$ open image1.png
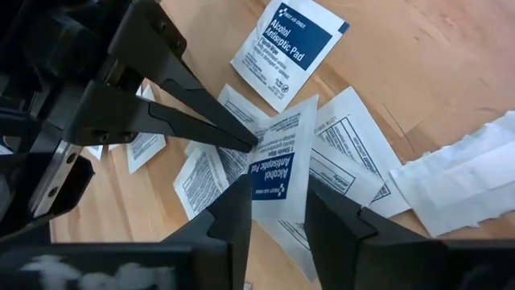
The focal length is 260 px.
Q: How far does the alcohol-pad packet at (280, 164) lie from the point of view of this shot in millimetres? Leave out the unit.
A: 107
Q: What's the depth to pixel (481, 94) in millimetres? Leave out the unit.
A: 77
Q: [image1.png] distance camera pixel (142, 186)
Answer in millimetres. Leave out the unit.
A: 194
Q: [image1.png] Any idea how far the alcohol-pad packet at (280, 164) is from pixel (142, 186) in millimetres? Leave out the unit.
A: 130
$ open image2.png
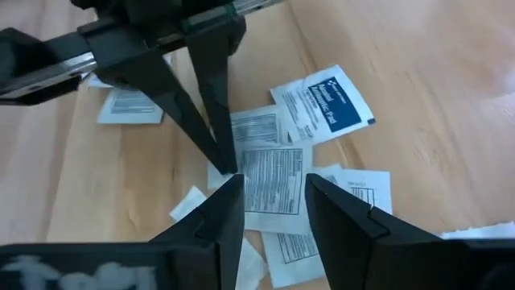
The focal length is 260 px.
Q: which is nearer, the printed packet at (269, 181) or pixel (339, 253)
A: pixel (339, 253)
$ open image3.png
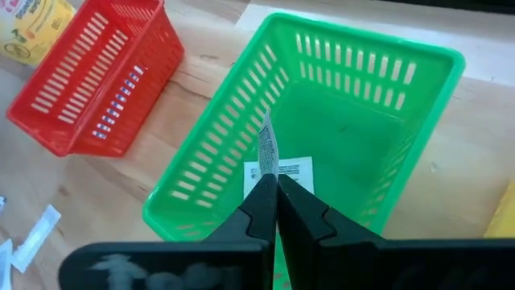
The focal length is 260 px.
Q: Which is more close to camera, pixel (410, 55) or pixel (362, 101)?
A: pixel (410, 55)
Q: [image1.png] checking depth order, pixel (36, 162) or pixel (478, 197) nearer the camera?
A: pixel (478, 197)
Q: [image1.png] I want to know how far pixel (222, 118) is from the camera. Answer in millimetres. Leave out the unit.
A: 120
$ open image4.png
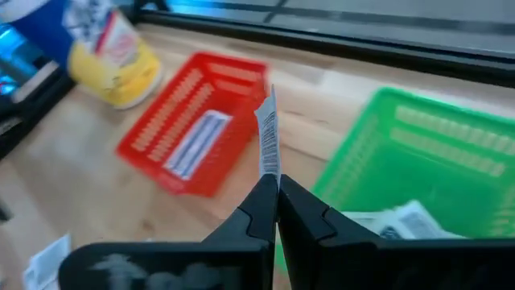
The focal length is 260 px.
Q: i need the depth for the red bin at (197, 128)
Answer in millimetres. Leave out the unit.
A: 320
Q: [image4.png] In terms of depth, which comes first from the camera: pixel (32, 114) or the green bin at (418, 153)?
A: green bin at (418, 153)
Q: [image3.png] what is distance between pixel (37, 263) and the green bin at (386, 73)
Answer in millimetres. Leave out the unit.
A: 328
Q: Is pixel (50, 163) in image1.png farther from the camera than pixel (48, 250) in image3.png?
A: no
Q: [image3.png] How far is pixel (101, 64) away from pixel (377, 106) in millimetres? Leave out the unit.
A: 283
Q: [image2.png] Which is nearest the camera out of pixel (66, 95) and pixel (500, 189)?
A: pixel (500, 189)
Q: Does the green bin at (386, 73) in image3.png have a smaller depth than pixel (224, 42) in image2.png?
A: no
